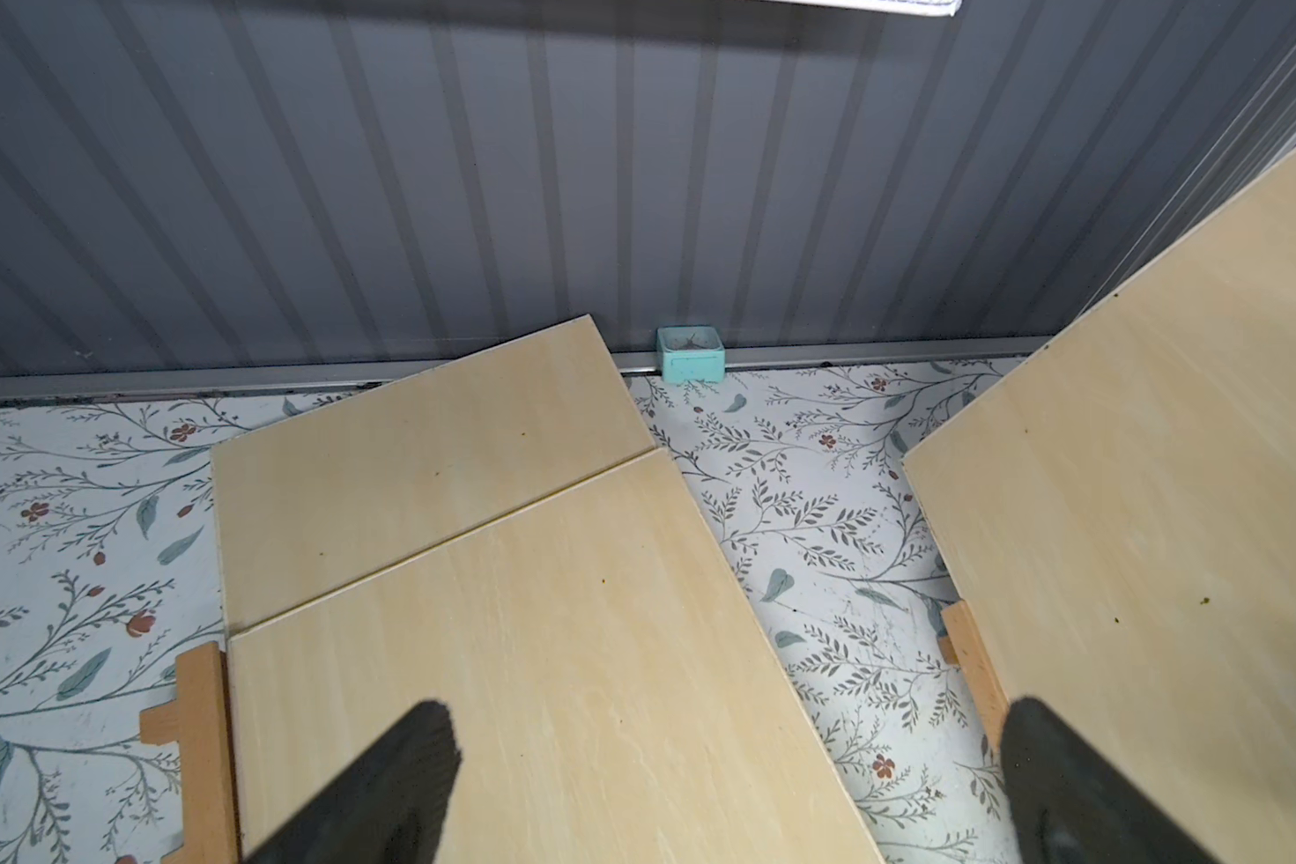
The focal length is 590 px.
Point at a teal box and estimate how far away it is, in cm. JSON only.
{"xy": [692, 351], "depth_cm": 54.5}
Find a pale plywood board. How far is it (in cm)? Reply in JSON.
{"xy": [346, 487], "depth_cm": 42.3}
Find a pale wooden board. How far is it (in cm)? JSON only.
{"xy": [1285, 439], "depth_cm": 29.5}
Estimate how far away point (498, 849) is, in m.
0.313
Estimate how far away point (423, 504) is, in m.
0.420
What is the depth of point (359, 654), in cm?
35.9
